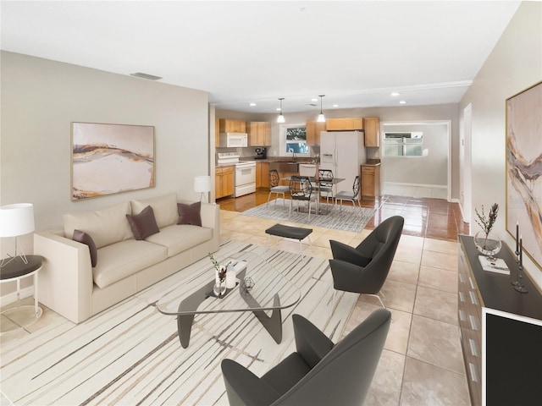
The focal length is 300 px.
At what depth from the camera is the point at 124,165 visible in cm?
414

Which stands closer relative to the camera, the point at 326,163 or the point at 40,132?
the point at 40,132

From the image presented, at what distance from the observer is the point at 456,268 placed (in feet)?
12.7

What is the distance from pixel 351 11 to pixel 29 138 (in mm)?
3393

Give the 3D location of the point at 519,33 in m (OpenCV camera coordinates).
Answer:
(1.83, -1.25, 2.18)

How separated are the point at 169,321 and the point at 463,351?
2.46 metres

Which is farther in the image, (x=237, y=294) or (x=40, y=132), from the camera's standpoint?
(x=40, y=132)

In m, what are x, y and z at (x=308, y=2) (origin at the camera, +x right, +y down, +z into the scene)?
(0.27, -1.43, 2.12)

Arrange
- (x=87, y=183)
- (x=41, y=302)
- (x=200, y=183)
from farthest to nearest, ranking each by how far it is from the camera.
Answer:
(x=200, y=183)
(x=87, y=183)
(x=41, y=302)

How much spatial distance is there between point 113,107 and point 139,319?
9.10 feet

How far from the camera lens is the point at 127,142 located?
4.15 meters

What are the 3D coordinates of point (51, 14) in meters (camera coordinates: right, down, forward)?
(-1.68, -1.44, 2.27)

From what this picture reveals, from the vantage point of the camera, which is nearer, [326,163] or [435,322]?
[435,322]

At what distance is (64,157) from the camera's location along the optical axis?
3.50 m

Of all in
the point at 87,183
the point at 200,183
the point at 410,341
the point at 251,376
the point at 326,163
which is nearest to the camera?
the point at 251,376

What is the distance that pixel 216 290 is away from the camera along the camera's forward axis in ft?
8.09

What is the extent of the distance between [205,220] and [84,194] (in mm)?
1566

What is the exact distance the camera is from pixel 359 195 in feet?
27.4

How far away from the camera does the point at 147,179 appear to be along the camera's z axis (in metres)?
4.49

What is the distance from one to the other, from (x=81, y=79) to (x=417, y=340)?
453 cm

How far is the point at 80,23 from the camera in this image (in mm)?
2426

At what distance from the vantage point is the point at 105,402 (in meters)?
1.90

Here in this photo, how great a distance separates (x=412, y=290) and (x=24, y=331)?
3828 millimetres
